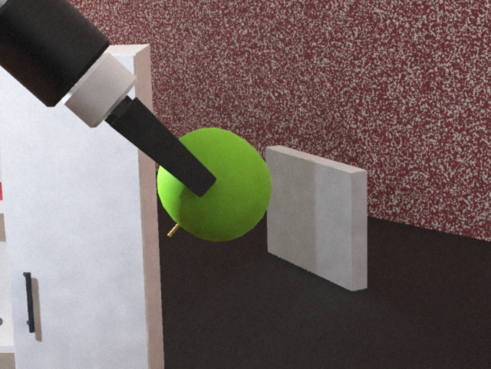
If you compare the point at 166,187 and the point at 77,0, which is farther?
the point at 77,0

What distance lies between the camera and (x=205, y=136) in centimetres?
68.1

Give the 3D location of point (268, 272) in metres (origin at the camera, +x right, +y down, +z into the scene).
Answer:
(0.083, 0.313, 3.765)

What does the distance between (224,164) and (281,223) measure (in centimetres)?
323.6

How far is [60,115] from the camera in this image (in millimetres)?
2026

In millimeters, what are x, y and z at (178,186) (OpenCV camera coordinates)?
(-43, 1, 672)

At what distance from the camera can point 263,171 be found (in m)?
0.685

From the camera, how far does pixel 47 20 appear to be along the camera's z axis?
2.123 ft

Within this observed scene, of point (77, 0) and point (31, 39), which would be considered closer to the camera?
point (31, 39)

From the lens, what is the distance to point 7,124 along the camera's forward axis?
1988 millimetres

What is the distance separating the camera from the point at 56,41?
0.648m

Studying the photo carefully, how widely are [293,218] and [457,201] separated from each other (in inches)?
29.96

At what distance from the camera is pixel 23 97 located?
78.38 inches

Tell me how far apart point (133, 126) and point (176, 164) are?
35 millimetres

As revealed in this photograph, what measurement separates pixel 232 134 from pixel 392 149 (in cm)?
374.0

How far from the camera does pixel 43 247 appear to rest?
2060 mm

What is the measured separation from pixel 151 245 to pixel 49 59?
1.632 meters

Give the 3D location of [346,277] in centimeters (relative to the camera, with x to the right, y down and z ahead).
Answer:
(33.8, 31.2, 354.0)

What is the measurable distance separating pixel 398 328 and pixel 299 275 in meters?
0.623

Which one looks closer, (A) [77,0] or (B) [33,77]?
(B) [33,77]

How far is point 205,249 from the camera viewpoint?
408.4cm
